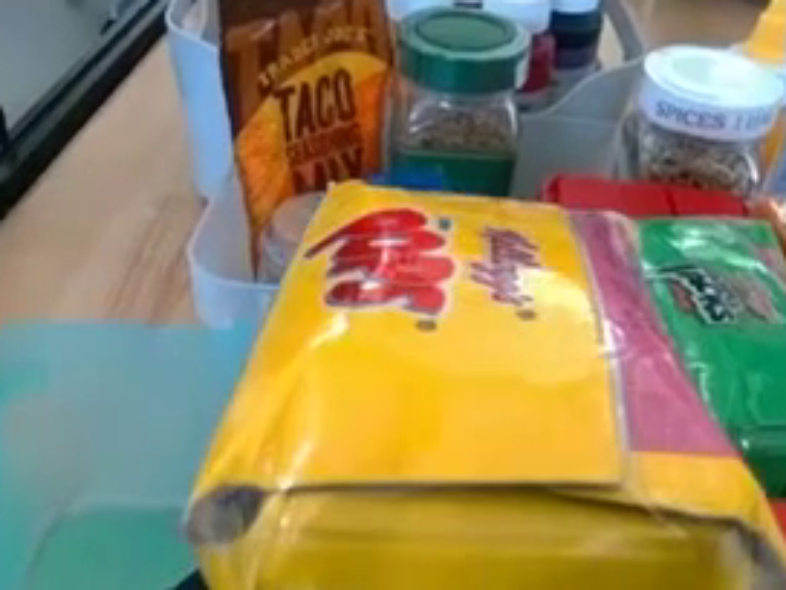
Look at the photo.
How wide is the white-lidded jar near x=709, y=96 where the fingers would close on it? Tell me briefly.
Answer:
Looks like 4.0 centimeters.
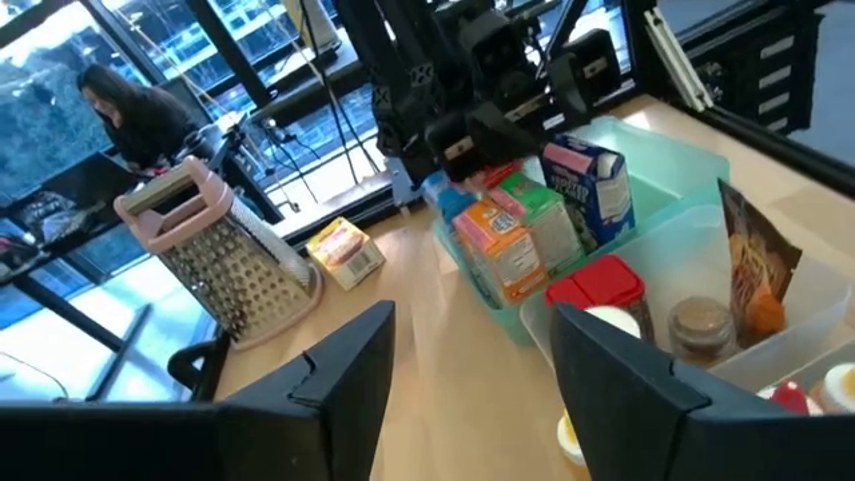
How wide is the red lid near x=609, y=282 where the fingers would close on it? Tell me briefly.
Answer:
Looks like 3.9 centimeters.
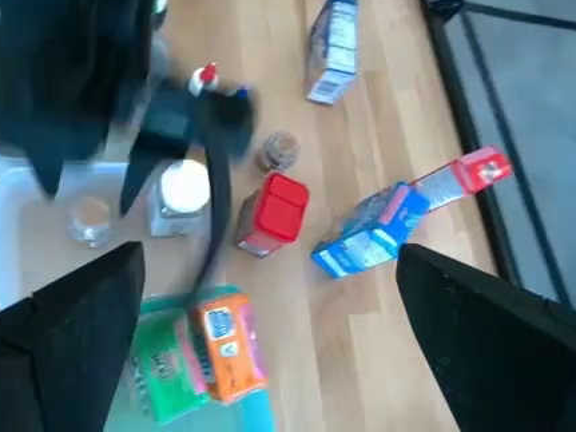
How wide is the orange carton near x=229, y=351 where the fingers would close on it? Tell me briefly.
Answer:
Looks like 4.3 centimeters.
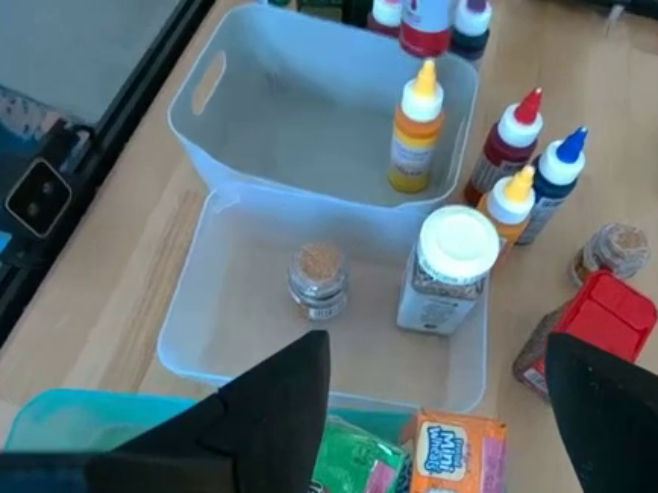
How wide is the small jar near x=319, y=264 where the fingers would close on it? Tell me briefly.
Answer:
Looks like 3.7 centimeters.
